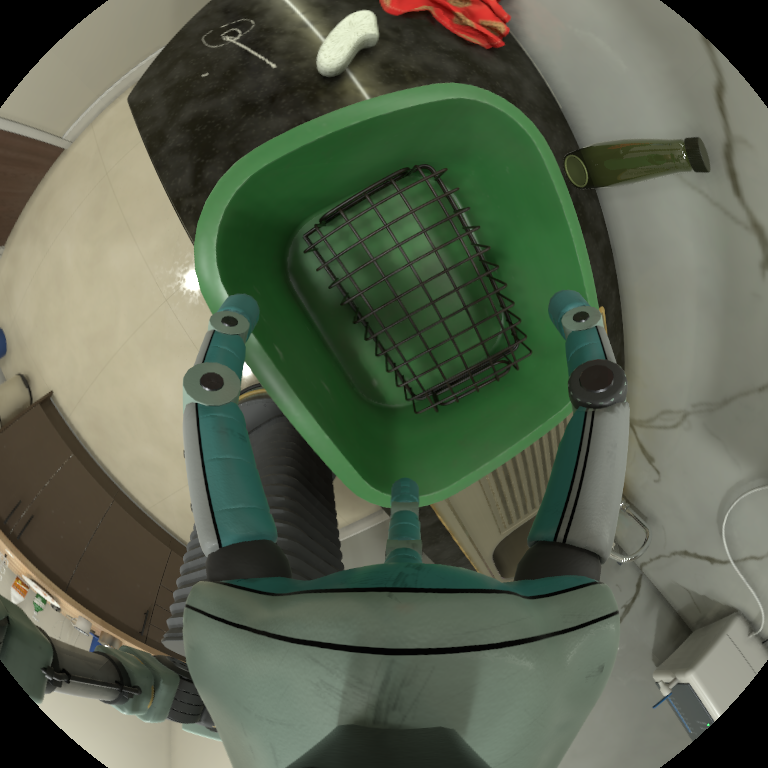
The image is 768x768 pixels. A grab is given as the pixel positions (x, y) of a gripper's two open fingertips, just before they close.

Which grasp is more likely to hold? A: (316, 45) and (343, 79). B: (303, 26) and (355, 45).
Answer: A

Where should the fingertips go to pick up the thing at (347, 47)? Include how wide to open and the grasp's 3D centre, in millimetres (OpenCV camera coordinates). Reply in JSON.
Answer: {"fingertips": [[316, 37], [373, 57]], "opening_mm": 89, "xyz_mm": [-52, -444, 178]}

